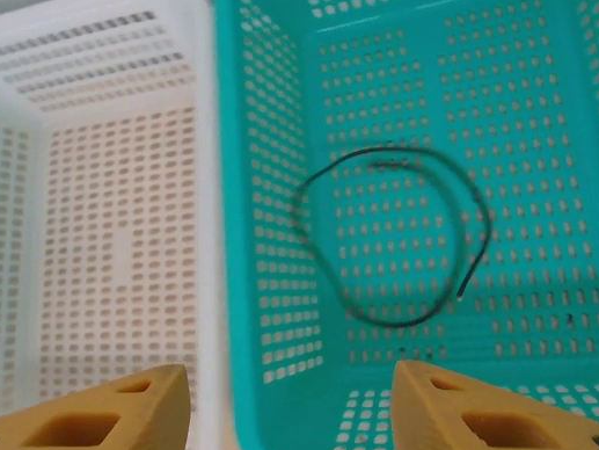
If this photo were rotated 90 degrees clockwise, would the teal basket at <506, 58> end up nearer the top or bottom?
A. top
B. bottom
B
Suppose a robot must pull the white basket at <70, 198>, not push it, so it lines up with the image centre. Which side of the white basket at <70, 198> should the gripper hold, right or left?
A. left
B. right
B
